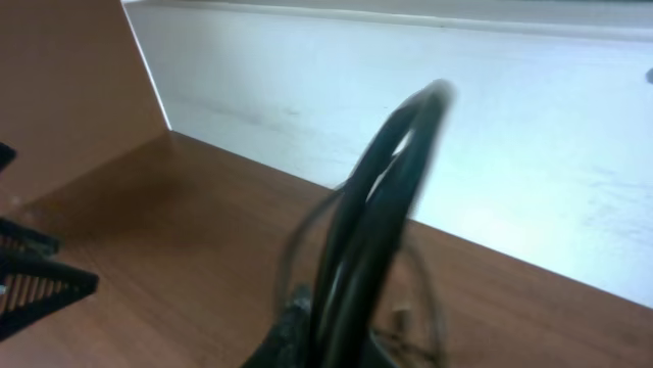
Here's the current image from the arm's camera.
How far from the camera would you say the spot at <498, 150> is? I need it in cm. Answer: 49.8 cm
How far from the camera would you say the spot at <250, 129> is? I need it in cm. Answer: 81.7 cm
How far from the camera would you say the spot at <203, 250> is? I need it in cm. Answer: 63.9 cm
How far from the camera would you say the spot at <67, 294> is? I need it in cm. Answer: 23.7 cm
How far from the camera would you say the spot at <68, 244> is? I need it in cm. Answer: 67.3 cm
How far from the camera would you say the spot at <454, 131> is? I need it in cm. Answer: 52.0 cm
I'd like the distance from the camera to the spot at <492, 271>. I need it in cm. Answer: 56.2 cm
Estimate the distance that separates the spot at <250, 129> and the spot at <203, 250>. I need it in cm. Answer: 32.2 cm
